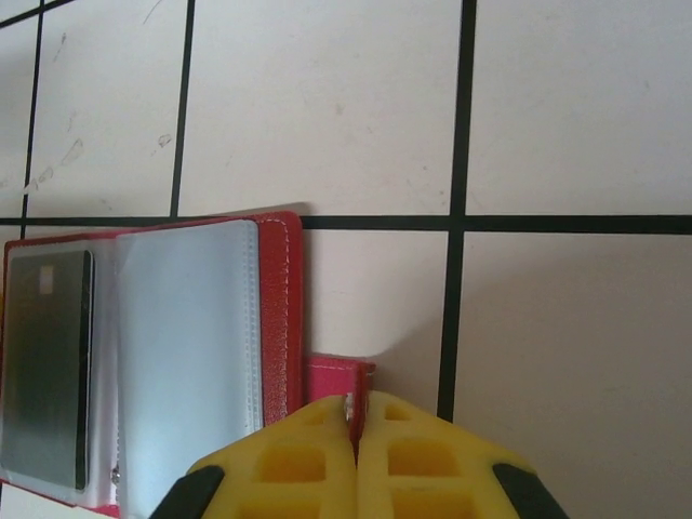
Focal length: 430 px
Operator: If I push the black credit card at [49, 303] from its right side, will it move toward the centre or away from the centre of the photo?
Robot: away from the centre
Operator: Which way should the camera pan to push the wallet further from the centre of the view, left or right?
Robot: right
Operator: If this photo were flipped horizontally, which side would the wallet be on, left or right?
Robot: right
